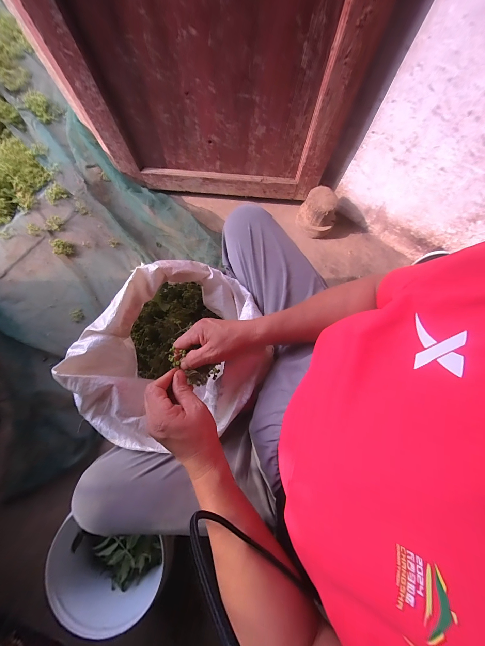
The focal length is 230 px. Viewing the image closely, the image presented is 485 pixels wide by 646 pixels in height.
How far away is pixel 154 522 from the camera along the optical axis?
0.346 metres

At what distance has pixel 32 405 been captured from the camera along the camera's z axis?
761 millimetres

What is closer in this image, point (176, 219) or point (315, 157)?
point (315, 157)

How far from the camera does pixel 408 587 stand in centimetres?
14.1

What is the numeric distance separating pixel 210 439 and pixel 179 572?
0.800 metres

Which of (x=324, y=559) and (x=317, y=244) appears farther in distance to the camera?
(x=317, y=244)

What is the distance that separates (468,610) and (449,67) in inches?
33.73

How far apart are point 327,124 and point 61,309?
106.7 centimetres

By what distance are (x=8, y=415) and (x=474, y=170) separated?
1556mm

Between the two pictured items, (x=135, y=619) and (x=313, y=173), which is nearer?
(x=135, y=619)

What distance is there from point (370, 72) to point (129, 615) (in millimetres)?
1367

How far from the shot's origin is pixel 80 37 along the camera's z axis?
0.522 meters

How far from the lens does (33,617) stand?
64.0 cm

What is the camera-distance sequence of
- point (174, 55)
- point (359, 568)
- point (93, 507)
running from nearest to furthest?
point (359, 568) → point (93, 507) → point (174, 55)

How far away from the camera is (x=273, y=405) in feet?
1.142

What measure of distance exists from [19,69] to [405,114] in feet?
5.283

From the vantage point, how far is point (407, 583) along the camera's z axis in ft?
0.466

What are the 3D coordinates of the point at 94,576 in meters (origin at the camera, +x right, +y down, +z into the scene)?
(-0.350, 0.597, 0.549)

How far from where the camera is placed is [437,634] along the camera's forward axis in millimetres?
123

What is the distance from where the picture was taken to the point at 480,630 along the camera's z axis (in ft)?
0.377

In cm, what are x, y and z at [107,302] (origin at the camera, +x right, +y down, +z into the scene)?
(-51.8, -7.8, 89.1)

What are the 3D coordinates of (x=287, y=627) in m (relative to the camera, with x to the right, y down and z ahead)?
(0.042, 0.285, 0.218)

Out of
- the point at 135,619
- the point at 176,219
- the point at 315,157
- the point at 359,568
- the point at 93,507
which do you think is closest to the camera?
the point at 359,568
